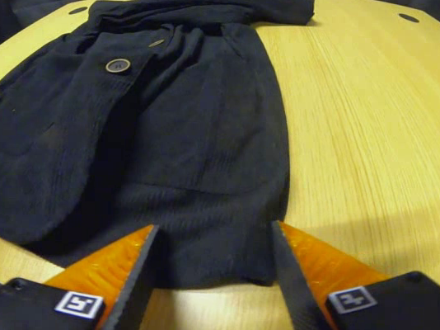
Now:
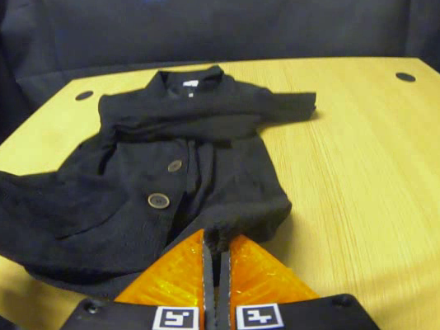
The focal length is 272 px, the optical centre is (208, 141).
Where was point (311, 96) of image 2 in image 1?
[308, 0]
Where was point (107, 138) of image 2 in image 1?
[92, 27]
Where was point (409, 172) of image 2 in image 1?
[413, 77]
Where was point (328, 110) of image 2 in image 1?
[327, 22]
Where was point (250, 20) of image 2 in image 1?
out of view
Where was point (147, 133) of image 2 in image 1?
[133, 21]
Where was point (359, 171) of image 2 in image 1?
[359, 65]
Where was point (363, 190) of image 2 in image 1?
[364, 81]
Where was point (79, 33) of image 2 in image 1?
out of view
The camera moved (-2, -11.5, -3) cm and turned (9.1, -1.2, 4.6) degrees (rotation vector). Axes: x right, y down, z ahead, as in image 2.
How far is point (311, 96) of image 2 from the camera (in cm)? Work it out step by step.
Same point in image 1: (308, 0)
Lens distortion: too large to triangulate
Estimated depth ≈ 40.4 cm
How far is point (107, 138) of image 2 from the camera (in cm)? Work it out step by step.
Same point in image 1: (92, 27)
Lens distortion: too large to triangulate
Estimated depth ≈ 41.0 cm
